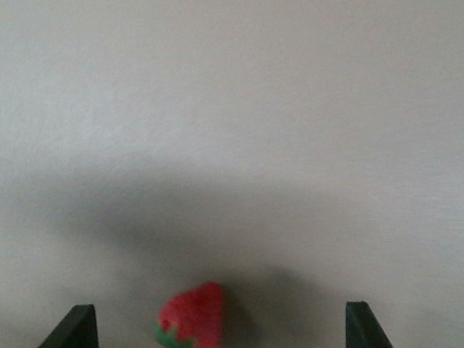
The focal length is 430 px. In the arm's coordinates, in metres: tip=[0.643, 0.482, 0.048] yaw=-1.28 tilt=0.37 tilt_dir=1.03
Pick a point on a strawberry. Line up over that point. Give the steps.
Strawberry: at (189, 320)
Where the gripper would land: (249, 293)
Error right in the image ≈ -0.024 m
Error up in the image ≈ -0.010 m
Image right, in the arm's axes = (cos(yaw), sin(yaw)) = (cos(-1.28), sin(-1.28)) = (0.287, -0.958)
Image up, in the arm's axes = (-sin(yaw), cos(yaw)) = (0.958, 0.287)
Move = error right · image right + error up · image up = -0.024 · (0.287, -0.958) + (-0.010) · (0.958, 0.287) = (-0.016, 0.020) m
Goal = tip + move = (0.643, 0.482) + (-0.016, 0.020) = (0.627, 0.502) m
Length of the move = √((-0.016)² + 0.020²) = 0.026 m
Lined up already (within 0.02 m)? 0.026 ≥ 0.02, so no
